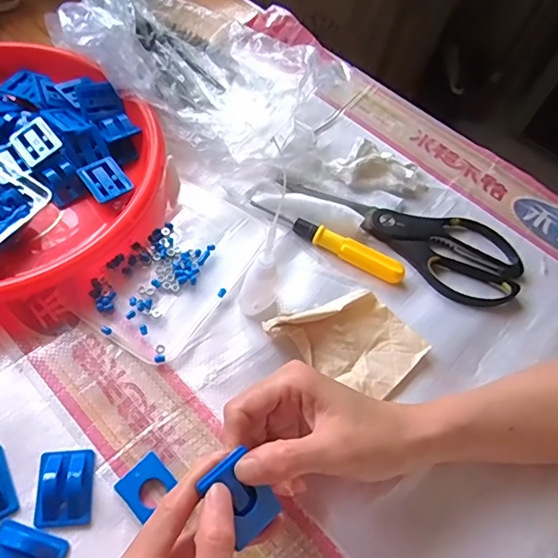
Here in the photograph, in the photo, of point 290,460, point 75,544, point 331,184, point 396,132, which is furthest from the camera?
point 396,132

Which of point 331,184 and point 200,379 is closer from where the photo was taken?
point 200,379

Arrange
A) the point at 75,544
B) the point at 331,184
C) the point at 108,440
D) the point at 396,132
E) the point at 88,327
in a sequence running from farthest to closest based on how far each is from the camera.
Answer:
the point at 396,132 → the point at 331,184 → the point at 88,327 → the point at 108,440 → the point at 75,544

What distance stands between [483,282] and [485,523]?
0.193 meters

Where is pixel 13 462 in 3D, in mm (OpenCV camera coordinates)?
(-176, 121, 328)

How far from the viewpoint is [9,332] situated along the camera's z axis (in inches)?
14.61

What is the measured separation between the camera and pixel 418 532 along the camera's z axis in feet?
1.147

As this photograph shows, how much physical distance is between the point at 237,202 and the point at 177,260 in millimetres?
87

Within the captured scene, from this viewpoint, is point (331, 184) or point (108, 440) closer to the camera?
point (108, 440)

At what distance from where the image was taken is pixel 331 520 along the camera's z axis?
0.340m

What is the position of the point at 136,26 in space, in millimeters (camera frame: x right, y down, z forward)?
(-143, -254, 487)

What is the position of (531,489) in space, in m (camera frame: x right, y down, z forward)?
(0.167, 0.139, 0.367)

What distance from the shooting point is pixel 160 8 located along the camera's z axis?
553 millimetres

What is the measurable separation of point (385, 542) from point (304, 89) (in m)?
0.380

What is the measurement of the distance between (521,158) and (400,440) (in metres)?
1.837

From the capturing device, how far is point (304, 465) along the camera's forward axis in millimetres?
279

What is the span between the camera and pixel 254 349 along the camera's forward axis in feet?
1.294

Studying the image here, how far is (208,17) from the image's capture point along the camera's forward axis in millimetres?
559

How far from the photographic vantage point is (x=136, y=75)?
44.2cm

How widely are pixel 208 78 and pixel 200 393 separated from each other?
1.110 feet

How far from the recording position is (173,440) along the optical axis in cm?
35.0

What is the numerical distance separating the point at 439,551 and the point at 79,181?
39.1 centimetres

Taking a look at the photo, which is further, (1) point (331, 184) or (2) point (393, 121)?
(2) point (393, 121)
